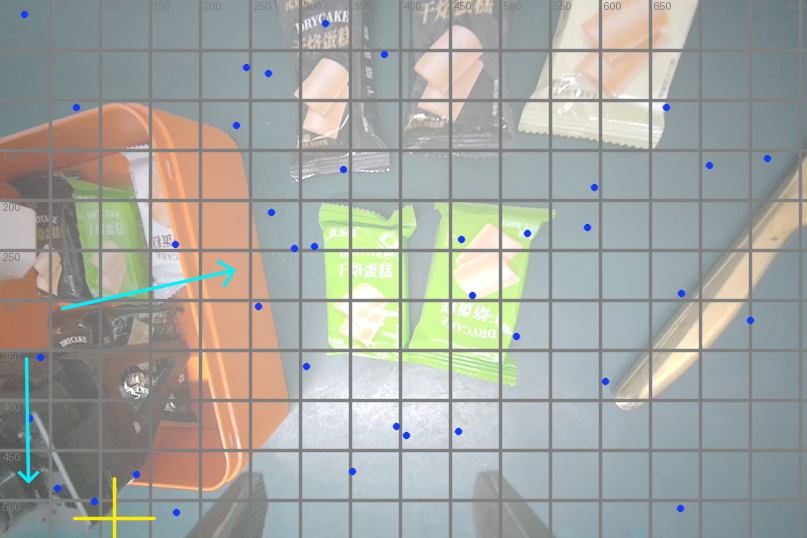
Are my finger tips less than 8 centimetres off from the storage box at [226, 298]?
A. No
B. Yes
A.
